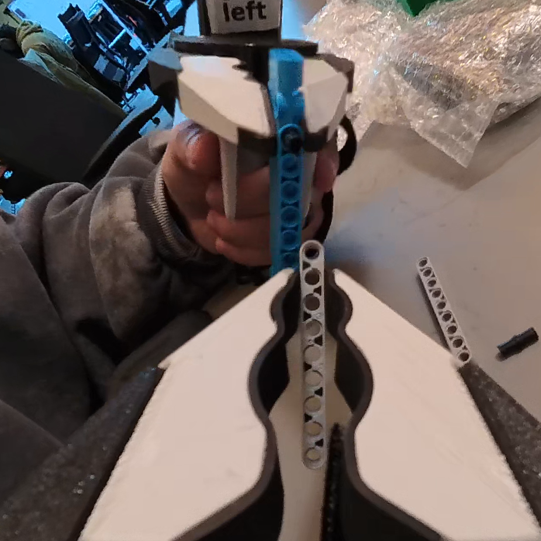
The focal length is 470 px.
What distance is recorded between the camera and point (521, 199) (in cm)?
23.0

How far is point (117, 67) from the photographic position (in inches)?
165.48

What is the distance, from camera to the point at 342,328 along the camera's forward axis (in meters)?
0.111

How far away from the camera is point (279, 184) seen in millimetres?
147

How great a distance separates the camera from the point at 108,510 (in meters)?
0.067

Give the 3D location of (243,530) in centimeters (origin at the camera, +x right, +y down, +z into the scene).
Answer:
(-0.4, 3.9, 6.6)

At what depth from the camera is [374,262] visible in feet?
0.905

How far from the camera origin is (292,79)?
0.138 m

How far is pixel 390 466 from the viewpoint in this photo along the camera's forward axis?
0.228ft

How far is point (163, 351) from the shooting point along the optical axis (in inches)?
12.97
